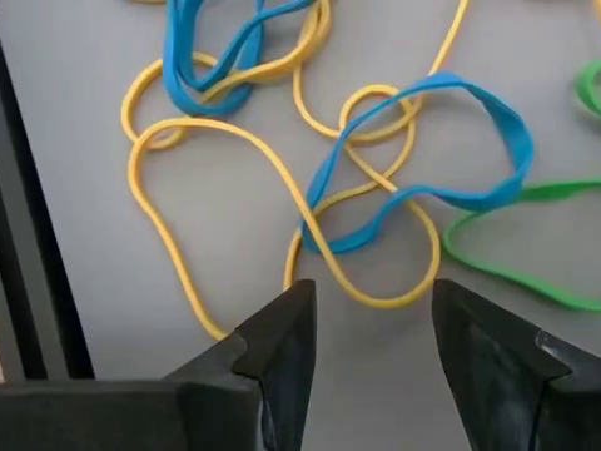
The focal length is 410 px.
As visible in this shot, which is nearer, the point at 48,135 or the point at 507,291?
the point at 507,291

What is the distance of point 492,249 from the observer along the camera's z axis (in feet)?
0.367

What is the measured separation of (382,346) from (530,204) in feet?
0.194

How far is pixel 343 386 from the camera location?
0.392 ft

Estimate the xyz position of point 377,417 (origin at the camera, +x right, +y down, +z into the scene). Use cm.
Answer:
(2.3, 5.7, 11.8)

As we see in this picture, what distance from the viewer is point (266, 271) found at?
4.87 inches

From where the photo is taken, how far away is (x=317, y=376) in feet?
0.397

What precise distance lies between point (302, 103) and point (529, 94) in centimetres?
6.5

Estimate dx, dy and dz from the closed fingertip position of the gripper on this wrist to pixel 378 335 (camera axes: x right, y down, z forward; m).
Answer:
(0.003, 0.012, 0.010)

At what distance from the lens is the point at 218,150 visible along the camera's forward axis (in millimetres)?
127

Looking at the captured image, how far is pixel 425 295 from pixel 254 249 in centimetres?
5.2

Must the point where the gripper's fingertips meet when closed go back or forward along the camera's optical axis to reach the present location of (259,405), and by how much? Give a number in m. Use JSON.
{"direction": "back", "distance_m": 0.051}

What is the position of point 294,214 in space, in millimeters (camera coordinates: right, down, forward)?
(-1, -3, 122)

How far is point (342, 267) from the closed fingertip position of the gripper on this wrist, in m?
0.016

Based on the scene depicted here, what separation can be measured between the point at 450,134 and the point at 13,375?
14.2cm

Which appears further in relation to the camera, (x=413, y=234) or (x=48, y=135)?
(x=48, y=135)

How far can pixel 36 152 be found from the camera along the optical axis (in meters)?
0.137

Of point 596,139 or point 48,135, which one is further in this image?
point 48,135

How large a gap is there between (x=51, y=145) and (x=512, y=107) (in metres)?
0.142

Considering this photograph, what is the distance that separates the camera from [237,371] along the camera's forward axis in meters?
0.062

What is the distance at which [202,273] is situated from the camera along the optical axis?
0.418 feet

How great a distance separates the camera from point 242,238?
12.5 centimetres

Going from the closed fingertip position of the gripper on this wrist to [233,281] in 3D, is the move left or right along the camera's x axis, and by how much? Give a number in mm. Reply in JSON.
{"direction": "left", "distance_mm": 40}

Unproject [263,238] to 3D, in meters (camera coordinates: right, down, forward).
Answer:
(-0.011, 0.004, 0.124)
